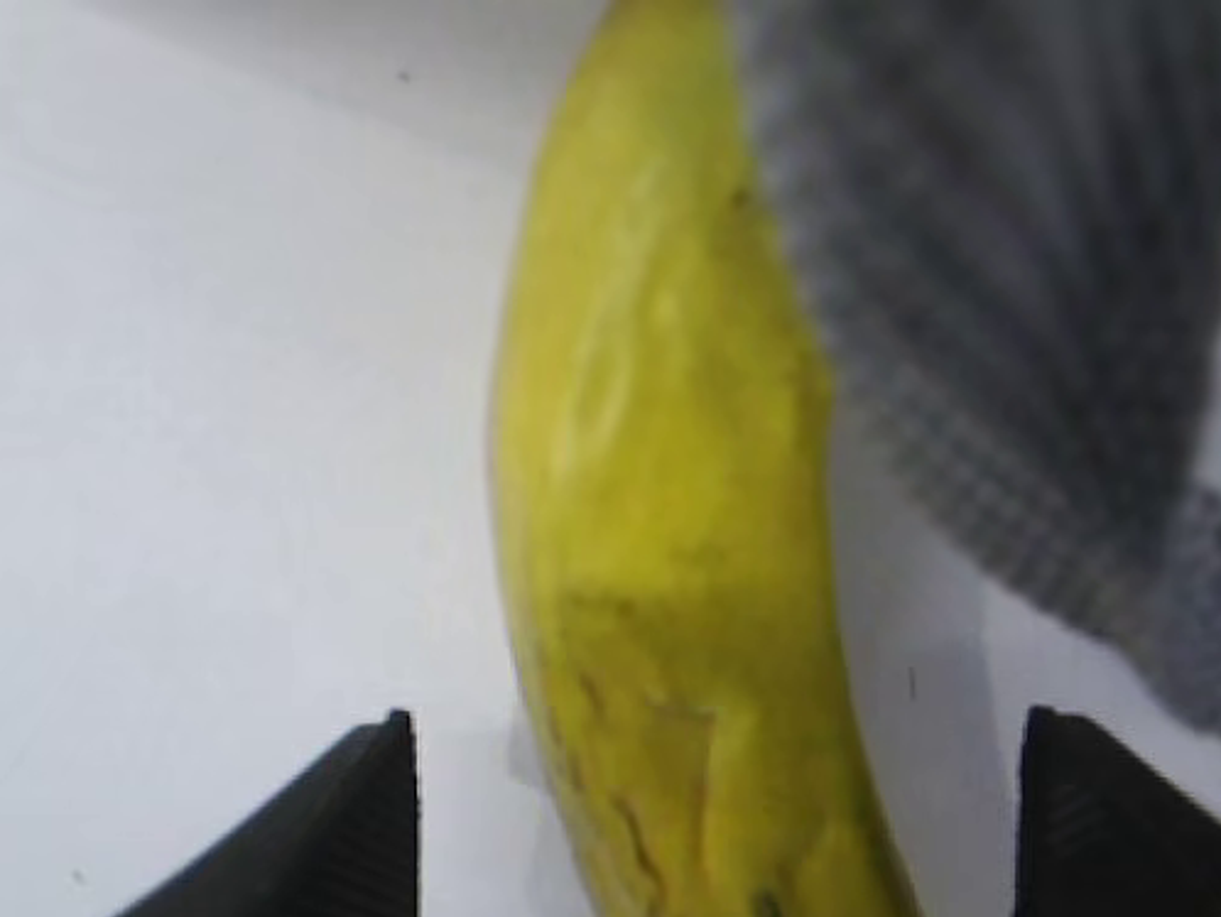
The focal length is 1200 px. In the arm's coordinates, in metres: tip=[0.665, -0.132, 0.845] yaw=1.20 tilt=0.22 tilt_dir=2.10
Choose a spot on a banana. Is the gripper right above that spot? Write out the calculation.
Banana: at (673, 660)
Spot straight below the gripper: (717, 797)
Gap right in the image ≈ -0.005 m
Gap up in the image ≈ 0.015 m
Image right, in the arm's axes = (cos(yaw), sin(yaw)) = (cos(1.20), sin(1.20)) = (0.362, 0.932)
Image up, in the arm's axes = (-sin(yaw), cos(yaw)) = (-0.932, 0.362)
Move = gap right × image right + gap up × image up = -0.005 × (0.362, 0.932) + 0.015 × (-0.932, 0.362) = (-0.016, 0.001) m
Goal = tip + move = (0.665, -0.132) + (-0.016, 0.001) = (0.649, -0.131) m
Distance to move = √((-0.016)² + 0.001²) = 0.016 m
Lined up (within 0.02 m)? 0.016 < 0.02, so yes
